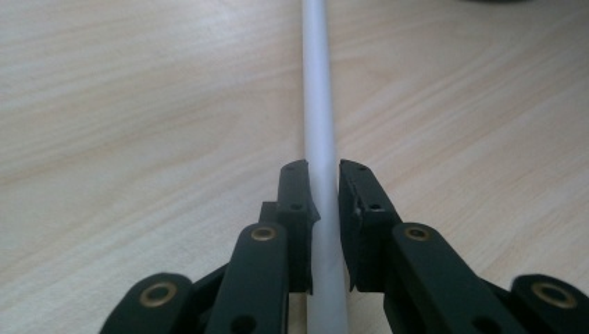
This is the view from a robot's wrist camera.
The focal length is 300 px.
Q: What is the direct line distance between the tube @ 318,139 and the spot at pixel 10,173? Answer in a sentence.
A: The Euclidean distance from the tube @ 318,139 to the spot at pixel 10,173 measures 11.4 cm.
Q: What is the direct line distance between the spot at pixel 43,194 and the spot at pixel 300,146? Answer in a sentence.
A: The Euclidean distance from the spot at pixel 43,194 to the spot at pixel 300,146 measures 9.6 cm.
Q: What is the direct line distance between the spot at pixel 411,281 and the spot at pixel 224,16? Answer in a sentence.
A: The Euclidean distance from the spot at pixel 411,281 to the spot at pixel 224,16 measures 15.8 cm.
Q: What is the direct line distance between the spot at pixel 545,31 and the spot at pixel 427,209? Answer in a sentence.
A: The Euclidean distance from the spot at pixel 545,31 to the spot at pixel 427,209 measures 16.8 cm.
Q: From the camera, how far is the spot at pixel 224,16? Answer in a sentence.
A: The spot at pixel 224,16 lies at roughly 16.2 cm from the camera.
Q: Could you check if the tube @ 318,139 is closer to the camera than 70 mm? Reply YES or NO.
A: NO
